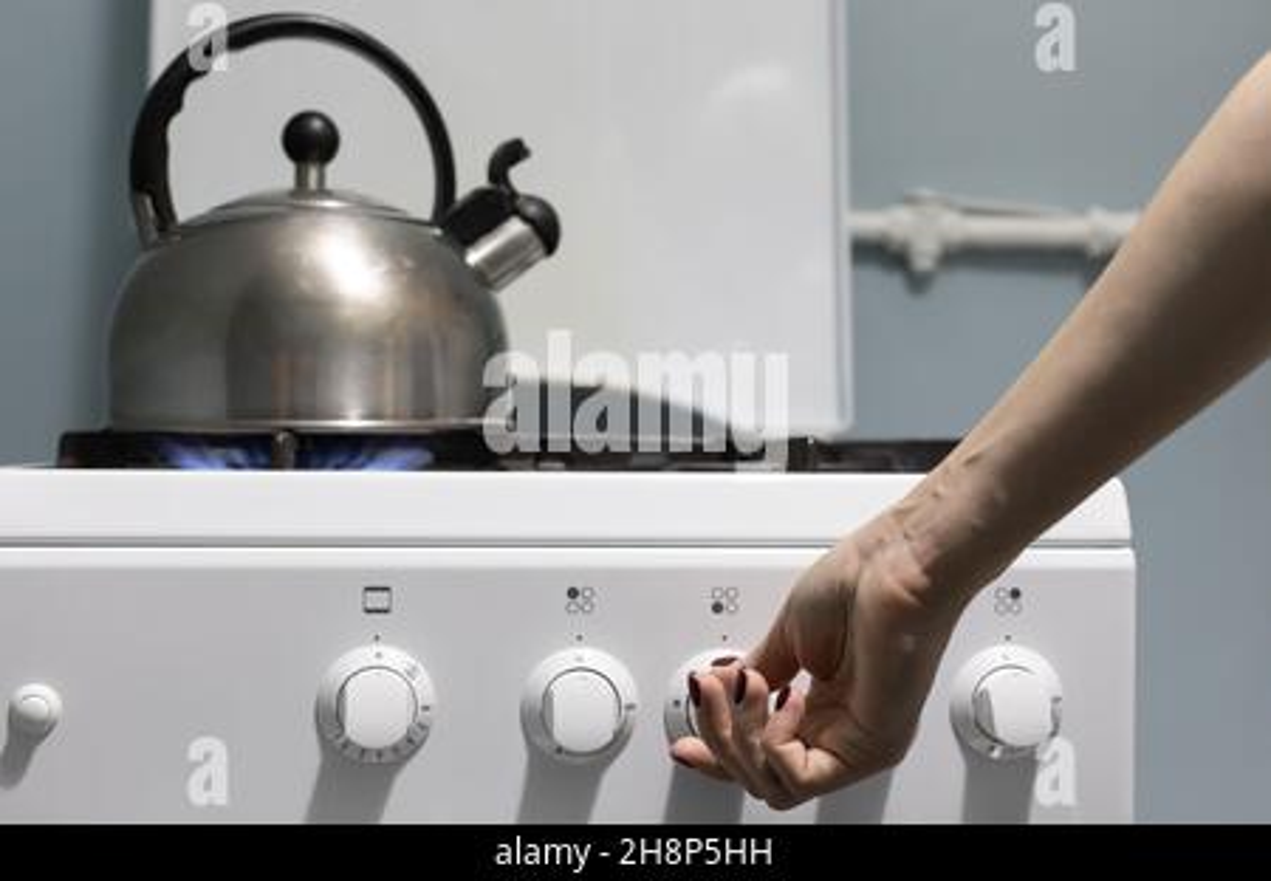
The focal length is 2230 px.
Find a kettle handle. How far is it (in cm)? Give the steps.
Position in the image: (247, 38)
Endpoints: (134, 134), (422, 83)
Size in the image = sqrt((422 - 134)^2 + (134 - 83)^2) = 292 px
True size: about 15.9 cm
Distance from the camera = focal length * true size / size in the image = 2230 * 15.9 / 292 = 121.4 cm
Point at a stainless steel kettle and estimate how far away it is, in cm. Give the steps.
Position in the image: (314, 280)
Endpoints: (117, 320), (557, 235)
Size in the image = sqrt((557 - 117)^2 + (320 - 235)^2) = 448 px
True size: about 22.7 cm
Distance from the camera = focal length * true size / size in the image = 2230 * 22.7 / 448 = 113.0 cm
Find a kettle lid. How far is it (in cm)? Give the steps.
Position in the image: (306, 179)
Endpoints: (185, 224), (422, 221)
Size in the image = sqrt((422 - 185)^2 + (224 - 221)^2) = 237 px
True size: about 12.7 cm
Distance from the camera = focal length * true size / size in the image = 2230 * 12.7 / 237 = 119.5 cm
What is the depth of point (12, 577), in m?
0.95
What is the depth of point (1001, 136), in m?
1.55
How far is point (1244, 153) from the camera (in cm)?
79.3
